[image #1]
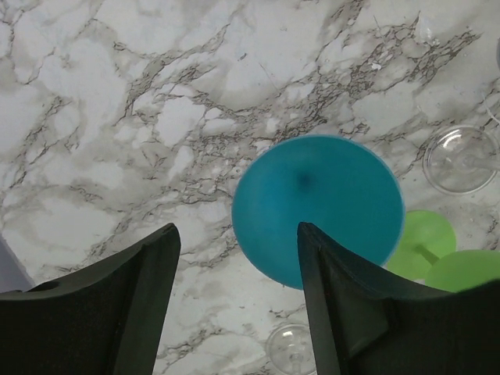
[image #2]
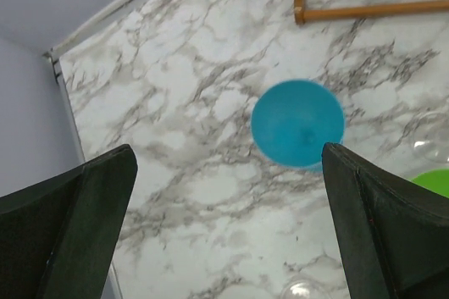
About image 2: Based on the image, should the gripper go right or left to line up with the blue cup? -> right
